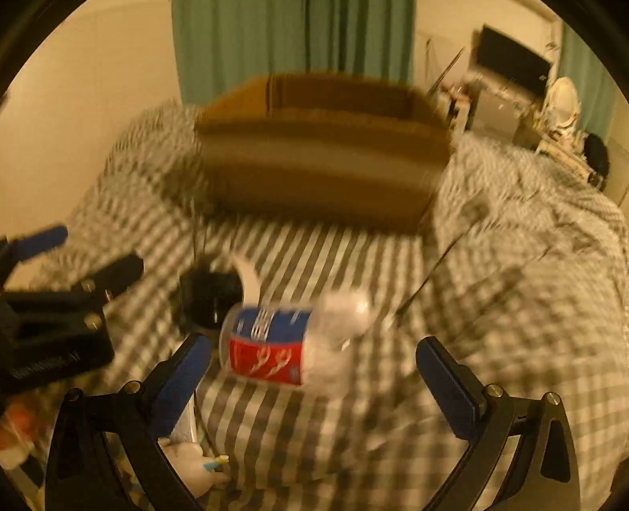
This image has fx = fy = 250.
camera to the spot at pixel <432, 170> distance pls
22.5 cm
the spot at pixel <295, 280> further than 10 cm from cam
Write 1 for yes and 0 for no.
1
Say the depth of the spot at pixel <426, 410>.
11.2 cm
